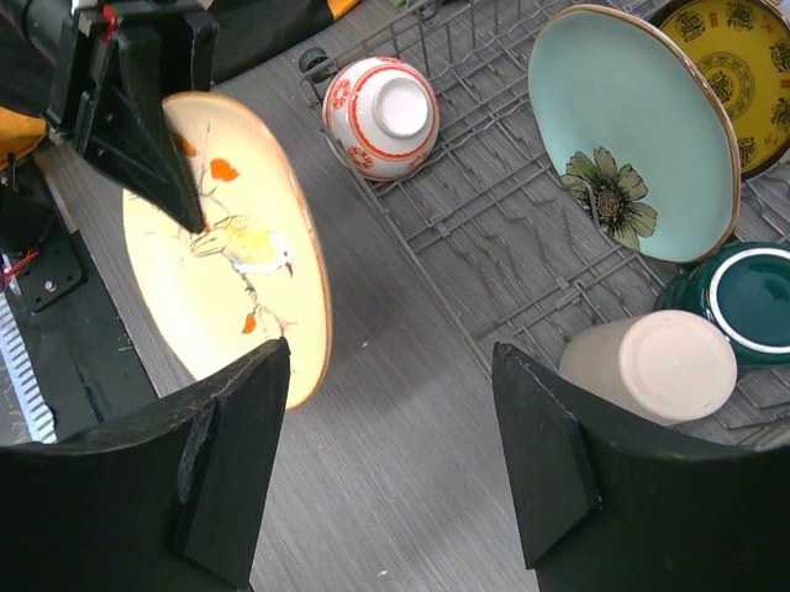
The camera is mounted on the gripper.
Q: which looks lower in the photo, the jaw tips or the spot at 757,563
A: the spot at 757,563
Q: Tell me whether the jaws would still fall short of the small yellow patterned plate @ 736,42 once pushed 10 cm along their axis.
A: yes
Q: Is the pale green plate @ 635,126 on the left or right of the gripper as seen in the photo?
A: right
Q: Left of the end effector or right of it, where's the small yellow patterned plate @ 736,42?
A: right
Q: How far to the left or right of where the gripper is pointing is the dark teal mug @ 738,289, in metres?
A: 0.224 m to the right
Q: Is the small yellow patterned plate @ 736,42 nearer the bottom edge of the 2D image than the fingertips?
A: no
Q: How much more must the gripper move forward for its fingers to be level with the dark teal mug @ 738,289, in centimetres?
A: ~12.2 cm
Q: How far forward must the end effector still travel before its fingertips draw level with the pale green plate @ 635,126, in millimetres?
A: ~229 mm
